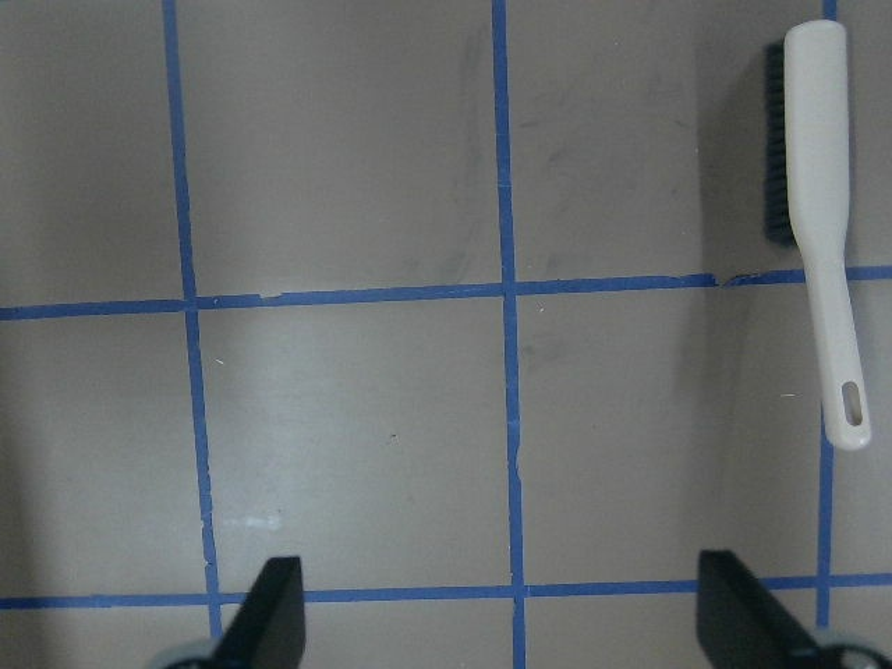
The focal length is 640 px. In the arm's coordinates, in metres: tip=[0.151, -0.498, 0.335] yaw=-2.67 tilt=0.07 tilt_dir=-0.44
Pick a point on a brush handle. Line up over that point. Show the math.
Brush handle: at (843, 397)
Spot straight below the gripper: (485, 392)
Offset right in the picture ~ 0.226 m
Offset up in the picture ~ 0.005 m
Picture right, in the arm's axes = (cos(yaw), sin(yaw)) = (cos(-2.67), sin(-2.67)) = (-0.891, -0.454)
Picture up, in the arm's axes = (-sin(yaw), cos(yaw)) = (0.454, -0.891)
Move = offset right * picture right + offset up * picture up = 0.226 * (-0.891, -0.454) + 0.005 * (0.454, -0.891) = (-0.199, -0.107) m
Target = tip + move = (0.151, -0.498) + (-0.199, -0.107) = (-0.048, -0.605) m
Distance to move = sqrt((-0.199)**2 + (-0.107)**2) = 0.226 m
Lined up to begin with (within 0.02 m)? 0.226 >= 0.02, so no
